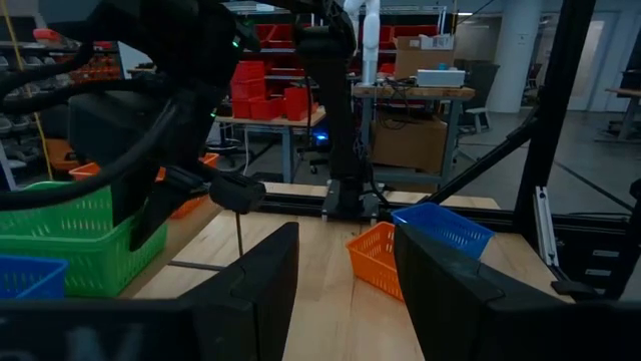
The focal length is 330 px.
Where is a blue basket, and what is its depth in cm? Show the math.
Position in the image: (448, 227)
Endpoints: (403, 208), (486, 244)
Apparent span = sqrt((486 - 403)**2 + (244 - 208)**2) = 90 px
Physical span ~ 16.4 cm
Distance = focal length * physical span / apparent span = 330 * 16.4 / 90 = 60.1 cm
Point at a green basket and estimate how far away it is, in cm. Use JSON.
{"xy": [56, 241], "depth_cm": 25.4}
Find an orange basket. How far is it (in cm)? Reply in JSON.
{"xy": [377, 267], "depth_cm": 49.5}
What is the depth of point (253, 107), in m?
2.264
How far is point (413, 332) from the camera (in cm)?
44.0
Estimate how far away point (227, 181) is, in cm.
26.8
